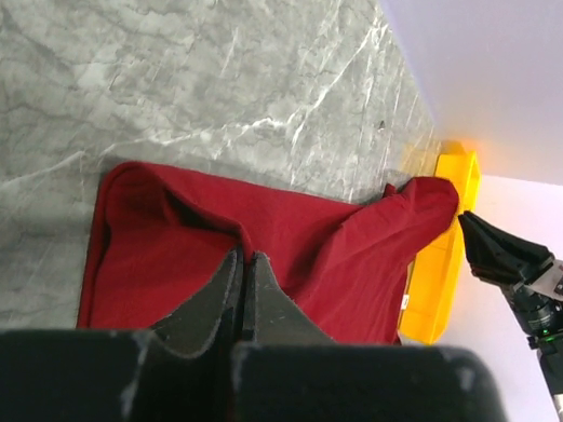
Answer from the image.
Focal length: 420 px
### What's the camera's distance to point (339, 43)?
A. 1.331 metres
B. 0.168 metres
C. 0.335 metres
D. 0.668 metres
C.

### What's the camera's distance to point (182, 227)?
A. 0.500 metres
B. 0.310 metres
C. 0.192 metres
C.

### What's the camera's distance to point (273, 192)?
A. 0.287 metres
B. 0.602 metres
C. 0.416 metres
A.

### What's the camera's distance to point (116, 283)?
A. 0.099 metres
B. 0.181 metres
B.

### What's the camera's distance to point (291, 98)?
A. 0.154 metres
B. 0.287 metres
B.

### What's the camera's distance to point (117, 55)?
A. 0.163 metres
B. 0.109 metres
A.

